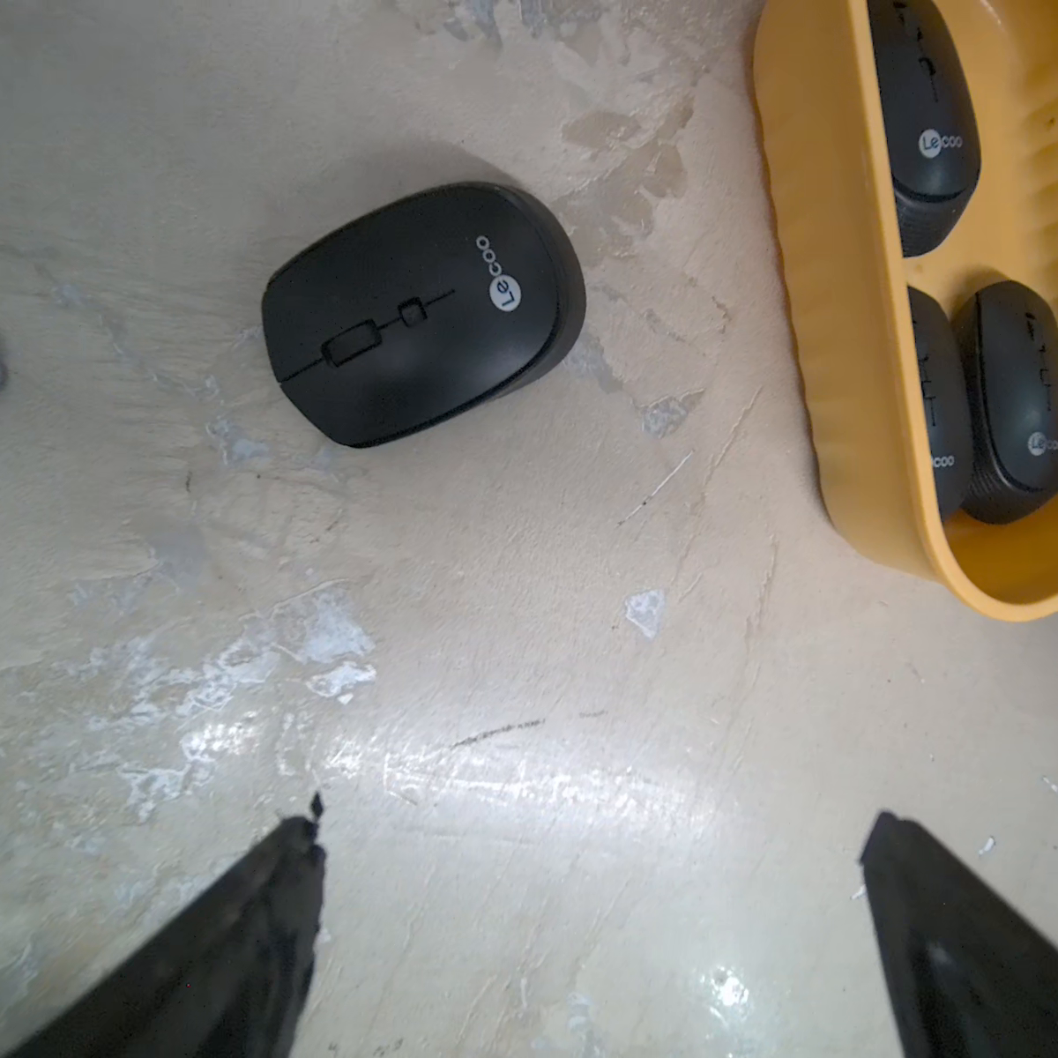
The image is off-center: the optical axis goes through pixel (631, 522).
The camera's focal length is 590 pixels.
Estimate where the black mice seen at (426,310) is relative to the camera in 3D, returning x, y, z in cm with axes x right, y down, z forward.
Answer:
(-5.2, -5.3, 16.6)
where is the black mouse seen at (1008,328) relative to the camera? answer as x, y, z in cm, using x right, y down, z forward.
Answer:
(16.7, -7.3, 24.8)
